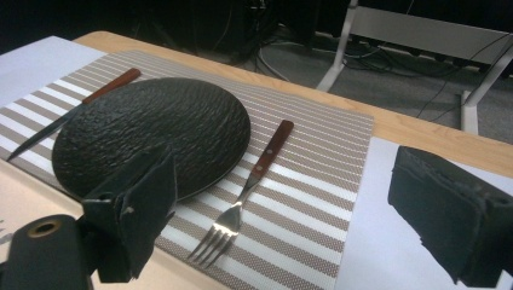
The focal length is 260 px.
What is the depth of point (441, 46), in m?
1.311
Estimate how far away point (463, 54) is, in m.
1.283
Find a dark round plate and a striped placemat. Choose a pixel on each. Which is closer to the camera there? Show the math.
Dark round plate: at (150, 137), depth ≈ 30.1 cm
Striped placemat: at (315, 199), depth ≈ 25.9 cm
Compare the depths: 25.9 < 30.1
Closer to the camera: striped placemat
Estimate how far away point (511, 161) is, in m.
0.332
